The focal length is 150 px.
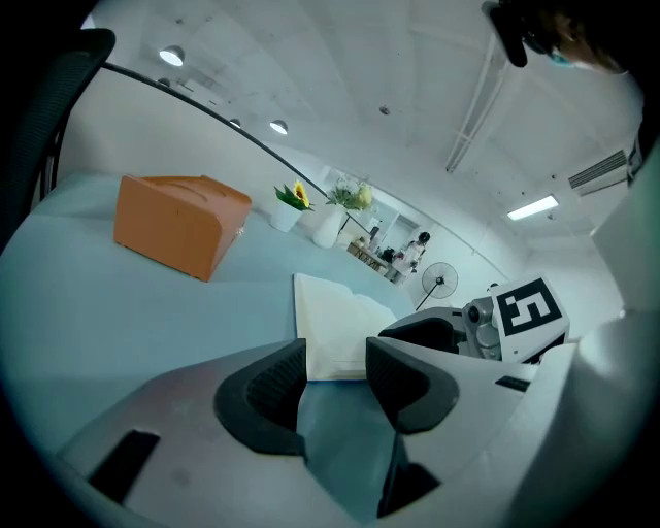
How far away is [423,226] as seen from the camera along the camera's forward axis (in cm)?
333.2

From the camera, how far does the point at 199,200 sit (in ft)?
0.532

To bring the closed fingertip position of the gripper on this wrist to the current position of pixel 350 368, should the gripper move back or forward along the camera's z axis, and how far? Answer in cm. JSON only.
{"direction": "forward", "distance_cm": 4.8}

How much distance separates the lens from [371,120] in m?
2.992

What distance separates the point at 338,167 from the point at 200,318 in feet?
14.761

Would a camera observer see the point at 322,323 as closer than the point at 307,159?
Yes

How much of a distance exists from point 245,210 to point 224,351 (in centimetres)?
25.9

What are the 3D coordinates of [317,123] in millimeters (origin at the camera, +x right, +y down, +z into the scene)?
(-486, -4154, 3688)

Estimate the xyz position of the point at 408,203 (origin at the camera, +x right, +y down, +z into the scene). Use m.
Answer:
(1.749, -1.379, 3.284)

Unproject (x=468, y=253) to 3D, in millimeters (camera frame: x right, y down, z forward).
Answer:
(3085, -224, 2898)

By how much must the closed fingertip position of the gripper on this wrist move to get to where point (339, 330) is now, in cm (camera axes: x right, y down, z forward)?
(0.1, 4.4, 10.4)

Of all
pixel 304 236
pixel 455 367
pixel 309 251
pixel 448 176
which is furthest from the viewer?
pixel 448 176

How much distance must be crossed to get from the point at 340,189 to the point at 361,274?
35.8 cm

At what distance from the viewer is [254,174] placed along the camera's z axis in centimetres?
51.1

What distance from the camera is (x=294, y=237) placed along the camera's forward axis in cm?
56.0

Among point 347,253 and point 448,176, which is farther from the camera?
point 448,176

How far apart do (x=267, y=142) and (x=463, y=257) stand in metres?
6.474

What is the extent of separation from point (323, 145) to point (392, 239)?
3.263m

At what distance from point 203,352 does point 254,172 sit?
2.033 ft

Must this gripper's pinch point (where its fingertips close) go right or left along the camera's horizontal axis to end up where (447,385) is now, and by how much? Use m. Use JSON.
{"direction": "right", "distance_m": 0.025}

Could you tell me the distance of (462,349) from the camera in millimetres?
120

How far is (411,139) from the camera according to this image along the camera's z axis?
2.905 meters

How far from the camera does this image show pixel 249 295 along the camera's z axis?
0.183 metres

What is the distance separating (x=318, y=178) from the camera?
4.056 metres

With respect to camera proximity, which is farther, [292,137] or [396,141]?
[292,137]

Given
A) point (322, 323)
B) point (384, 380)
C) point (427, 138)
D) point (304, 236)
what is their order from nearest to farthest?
point (384, 380)
point (322, 323)
point (304, 236)
point (427, 138)

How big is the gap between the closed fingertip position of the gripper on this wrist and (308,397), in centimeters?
7.1
